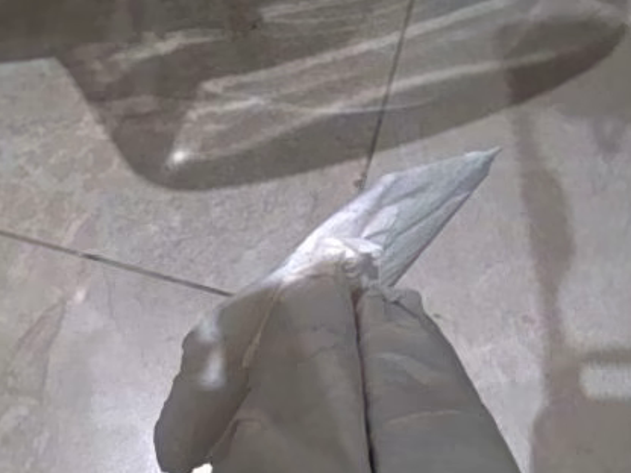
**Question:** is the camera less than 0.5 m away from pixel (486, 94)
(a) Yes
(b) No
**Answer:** b

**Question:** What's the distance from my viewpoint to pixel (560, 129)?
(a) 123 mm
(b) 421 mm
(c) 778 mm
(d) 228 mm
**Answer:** c

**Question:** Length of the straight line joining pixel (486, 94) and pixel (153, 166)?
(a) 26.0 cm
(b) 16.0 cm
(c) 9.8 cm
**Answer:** a

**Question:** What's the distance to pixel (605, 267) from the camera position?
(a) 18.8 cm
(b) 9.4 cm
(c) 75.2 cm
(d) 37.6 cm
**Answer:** c

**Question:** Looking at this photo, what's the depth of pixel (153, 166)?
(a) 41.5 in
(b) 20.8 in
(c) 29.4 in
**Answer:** c

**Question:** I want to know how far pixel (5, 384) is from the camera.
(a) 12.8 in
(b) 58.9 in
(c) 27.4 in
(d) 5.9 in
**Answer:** c

